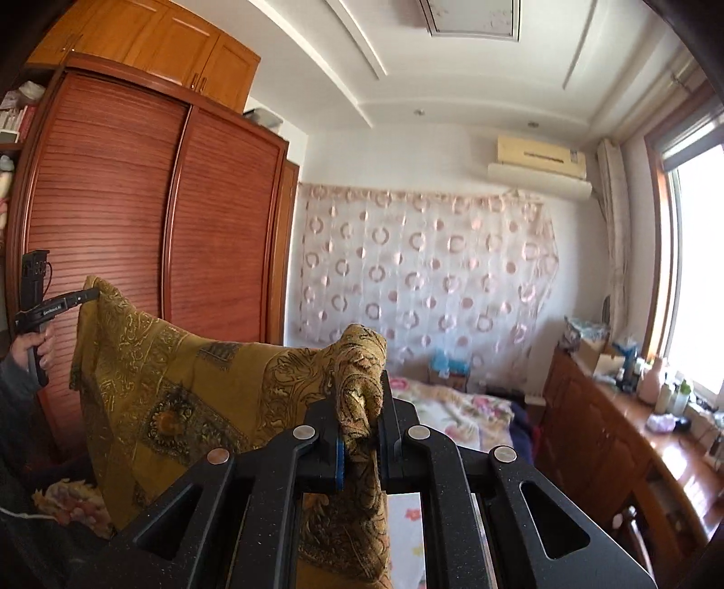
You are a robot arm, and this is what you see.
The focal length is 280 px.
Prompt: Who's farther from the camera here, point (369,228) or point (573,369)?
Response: Point (369,228)

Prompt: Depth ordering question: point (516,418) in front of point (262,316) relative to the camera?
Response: Yes

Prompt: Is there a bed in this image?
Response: Yes

